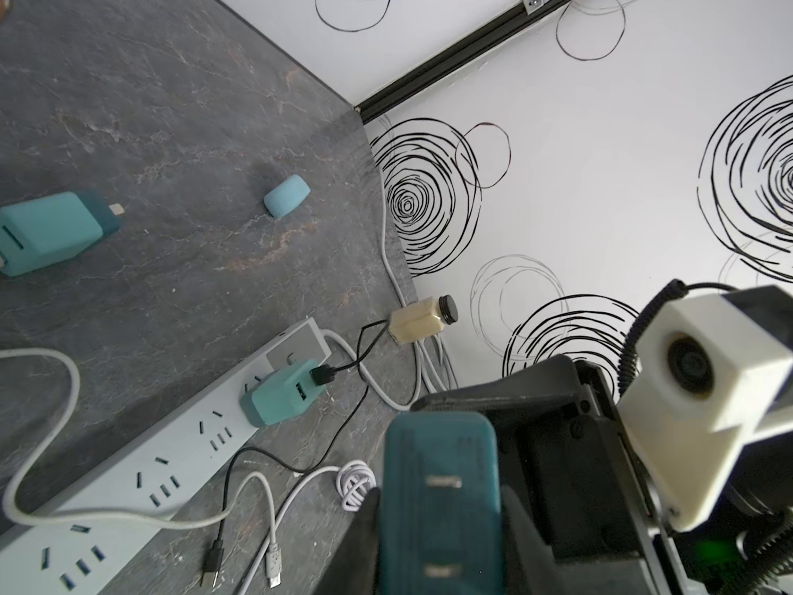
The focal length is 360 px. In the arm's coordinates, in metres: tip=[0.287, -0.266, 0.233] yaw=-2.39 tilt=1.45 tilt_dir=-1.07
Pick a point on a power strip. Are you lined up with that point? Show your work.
Power strip: at (43, 564)
Going straight down, the gripper lands at: (40, 575)
Offset right in the picture ≈ -0.001 m
Offset up in the picture ≈ 0.004 m
Picture right, in the arm's axes = (cos(yaw), sin(yaw)) = (cos(-2.39), sin(-2.39)) = (-0.731, -0.683)
Picture up, in the arm's axes = (-sin(yaw), cos(yaw)) = (0.683, -0.731)
Move = offset right × picture right + offset up × picture up = -0.001 × (-0.731, -0.683) + 0.004 × (0.683, -0.731) = (0.003, -0.002) m
New position = tip + move = (0.287, -0.266) + (0.003, -0.002) = (0.290, -0.268) m
Distance to move = √(0.003² + (-0.002)²) = 0.004 m
Lined up (within 0.02 m)? 0.004 < 0.02, so yes
